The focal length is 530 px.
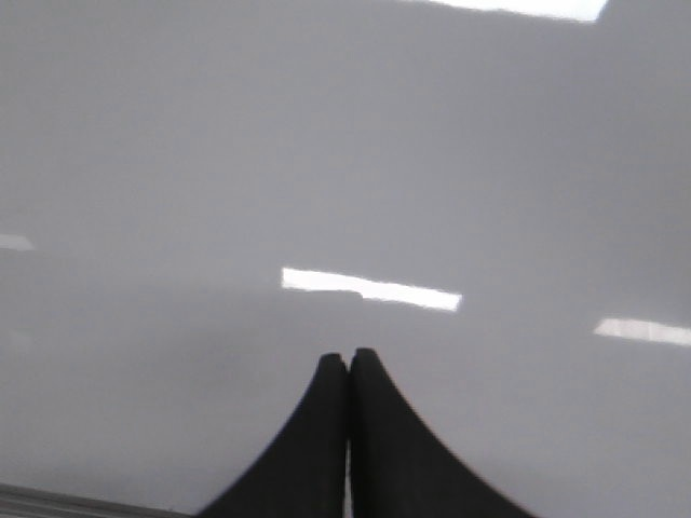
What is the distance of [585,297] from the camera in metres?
0.238

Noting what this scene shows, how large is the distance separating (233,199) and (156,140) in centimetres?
4.2

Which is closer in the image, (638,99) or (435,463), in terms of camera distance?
(435,463)

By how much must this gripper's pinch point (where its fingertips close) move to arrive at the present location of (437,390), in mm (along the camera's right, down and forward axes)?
(38, 31, 118)

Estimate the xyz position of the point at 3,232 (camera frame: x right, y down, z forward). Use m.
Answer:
(-0.149, -0.007, 0.230)

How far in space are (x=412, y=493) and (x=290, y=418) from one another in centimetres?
2.6

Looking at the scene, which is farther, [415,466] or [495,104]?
[495,104]

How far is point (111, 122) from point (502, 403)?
0.211m

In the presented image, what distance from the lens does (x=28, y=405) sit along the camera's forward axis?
225 mm

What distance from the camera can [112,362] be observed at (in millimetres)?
227

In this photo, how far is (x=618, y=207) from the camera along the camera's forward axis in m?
0.241

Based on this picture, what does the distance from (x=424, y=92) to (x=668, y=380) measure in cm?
16.8

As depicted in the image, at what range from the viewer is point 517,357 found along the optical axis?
0.773ft

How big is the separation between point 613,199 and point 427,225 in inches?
3.36

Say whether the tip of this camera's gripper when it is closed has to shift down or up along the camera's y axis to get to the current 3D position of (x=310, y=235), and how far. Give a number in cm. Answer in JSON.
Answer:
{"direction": "up", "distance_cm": 3.7}

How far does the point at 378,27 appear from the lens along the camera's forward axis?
0.238 meters

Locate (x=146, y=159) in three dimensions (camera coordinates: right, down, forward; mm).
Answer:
(-89, -39, 232)

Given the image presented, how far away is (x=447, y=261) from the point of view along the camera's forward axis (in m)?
0.237

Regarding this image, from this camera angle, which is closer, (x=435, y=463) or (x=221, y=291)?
(x=435, y=463)

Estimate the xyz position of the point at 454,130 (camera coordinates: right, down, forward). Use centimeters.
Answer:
(4.7, -5.3, 23.9)

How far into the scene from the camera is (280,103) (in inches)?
9.31

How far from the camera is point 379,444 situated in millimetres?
78

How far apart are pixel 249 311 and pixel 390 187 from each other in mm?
84

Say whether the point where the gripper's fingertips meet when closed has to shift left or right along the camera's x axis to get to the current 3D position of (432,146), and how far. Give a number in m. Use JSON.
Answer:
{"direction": "right", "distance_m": 0.037}

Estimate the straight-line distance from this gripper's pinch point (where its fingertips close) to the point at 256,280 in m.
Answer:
0.126
